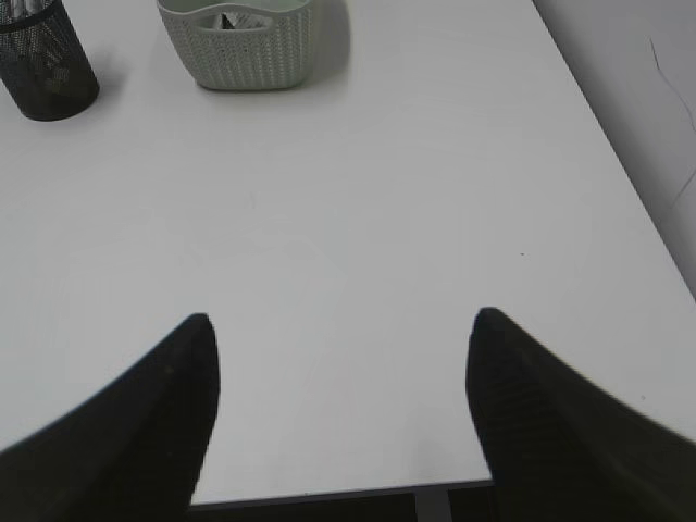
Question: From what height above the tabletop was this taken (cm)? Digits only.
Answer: 32.8

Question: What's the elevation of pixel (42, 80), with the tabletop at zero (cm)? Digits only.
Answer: 4.0

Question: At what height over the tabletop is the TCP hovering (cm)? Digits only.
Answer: 21.6

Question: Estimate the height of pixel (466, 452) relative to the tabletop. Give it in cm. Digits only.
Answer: 0.0

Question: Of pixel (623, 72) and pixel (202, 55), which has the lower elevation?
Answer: pixel (623, 72)

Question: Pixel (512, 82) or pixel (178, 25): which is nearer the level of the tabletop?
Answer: pixel (512, 82)

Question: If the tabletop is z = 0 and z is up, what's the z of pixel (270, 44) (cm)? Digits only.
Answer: 5.4

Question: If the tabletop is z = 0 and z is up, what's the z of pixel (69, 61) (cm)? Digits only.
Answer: 4.5

